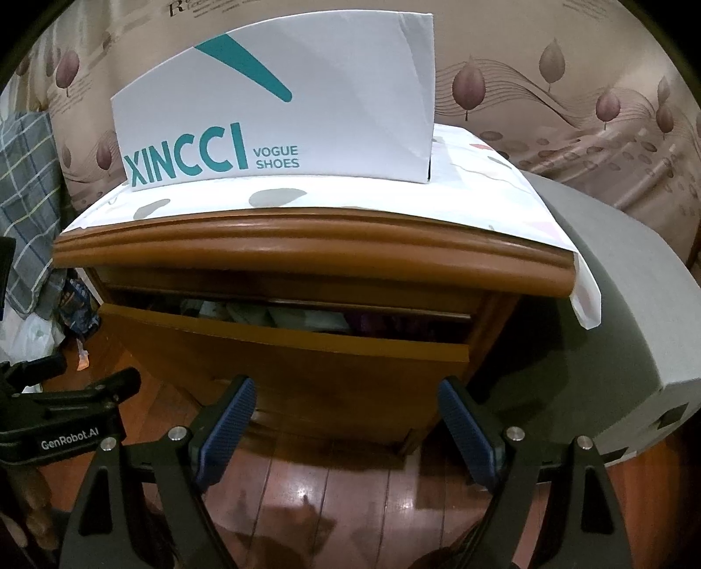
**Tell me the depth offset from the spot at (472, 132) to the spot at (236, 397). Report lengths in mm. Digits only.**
-286

